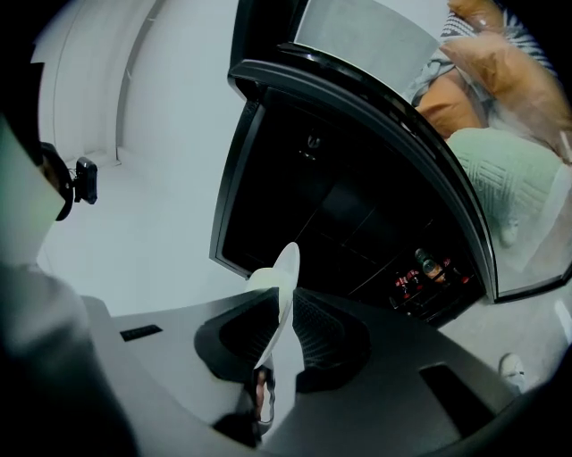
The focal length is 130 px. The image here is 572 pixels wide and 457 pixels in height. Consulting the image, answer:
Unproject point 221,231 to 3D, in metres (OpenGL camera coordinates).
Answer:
(-0.125, -0.016, -0.242)

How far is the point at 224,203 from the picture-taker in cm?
21.0

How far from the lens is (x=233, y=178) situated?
0.19m

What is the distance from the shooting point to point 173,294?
39.8cm

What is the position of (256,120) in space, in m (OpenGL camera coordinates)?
(-0.039, 0.130, -0.144)

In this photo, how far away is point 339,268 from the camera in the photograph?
413 millimetres

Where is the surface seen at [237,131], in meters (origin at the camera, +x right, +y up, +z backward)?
(-0.066, 0.122, -0.154)

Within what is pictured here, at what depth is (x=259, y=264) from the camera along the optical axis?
31.0cm

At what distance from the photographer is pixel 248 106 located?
136 mm

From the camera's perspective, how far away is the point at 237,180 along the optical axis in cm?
18.9

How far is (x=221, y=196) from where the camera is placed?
20.6cm

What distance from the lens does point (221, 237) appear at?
0.25m
